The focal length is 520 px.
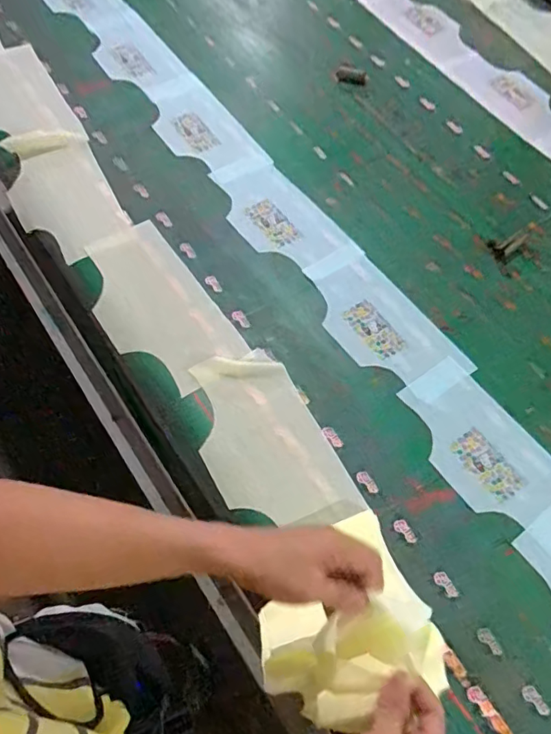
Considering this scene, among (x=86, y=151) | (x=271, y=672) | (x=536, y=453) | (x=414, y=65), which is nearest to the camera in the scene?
(x=271, y=672)

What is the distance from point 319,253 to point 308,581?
573 mm

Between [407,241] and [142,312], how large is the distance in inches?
17.11

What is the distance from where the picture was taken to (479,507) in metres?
0.630

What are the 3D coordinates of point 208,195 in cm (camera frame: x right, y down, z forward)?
(-10.5, -27.2, 90.9)

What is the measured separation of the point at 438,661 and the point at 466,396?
0.392m

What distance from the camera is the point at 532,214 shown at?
2.880ft

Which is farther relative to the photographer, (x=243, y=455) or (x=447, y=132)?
(x=447, y=132)

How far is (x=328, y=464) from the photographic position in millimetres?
668

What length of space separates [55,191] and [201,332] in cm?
34.2

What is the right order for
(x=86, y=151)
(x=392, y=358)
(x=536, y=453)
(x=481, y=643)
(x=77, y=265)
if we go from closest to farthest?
(x=481, y=643) < (x=536, y=453) < (x=392, y=358) < (x=77, y=265) < (x=86, y=151)

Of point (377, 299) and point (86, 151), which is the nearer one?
point (377, 299)

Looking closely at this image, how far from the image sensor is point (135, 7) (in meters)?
1.199

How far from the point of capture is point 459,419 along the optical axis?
0.692 metres

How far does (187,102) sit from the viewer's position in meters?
1.062

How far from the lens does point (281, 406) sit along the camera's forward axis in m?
0.710

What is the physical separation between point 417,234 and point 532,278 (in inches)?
7.62

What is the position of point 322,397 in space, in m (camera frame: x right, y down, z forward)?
(0.068, 0.048, 0.727)

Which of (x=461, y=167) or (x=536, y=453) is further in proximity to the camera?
(x=461, y=167)

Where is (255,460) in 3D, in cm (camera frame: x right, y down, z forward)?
(-2.5, 12.7, 68.1)

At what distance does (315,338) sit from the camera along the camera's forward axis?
770mm

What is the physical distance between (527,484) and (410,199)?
1.691 ft

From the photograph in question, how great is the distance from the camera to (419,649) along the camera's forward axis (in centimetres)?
41.0
